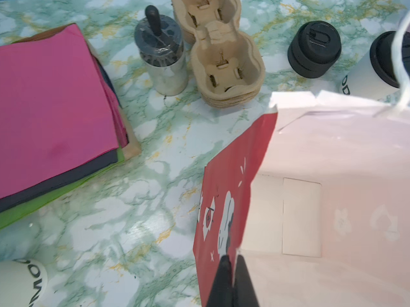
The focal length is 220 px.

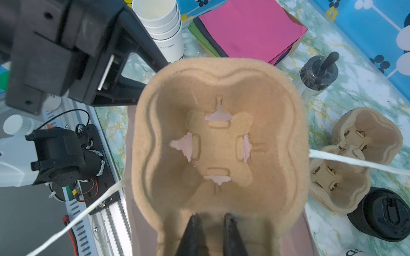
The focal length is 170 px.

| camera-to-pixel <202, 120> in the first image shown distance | 38.5 centimetres |
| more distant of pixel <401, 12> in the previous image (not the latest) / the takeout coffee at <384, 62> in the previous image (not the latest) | Pixel <401, 12> in the previous image (not the latest) |
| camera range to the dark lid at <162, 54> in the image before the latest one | 28.6 centimetres |
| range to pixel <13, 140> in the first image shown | 31.9 centimetres |
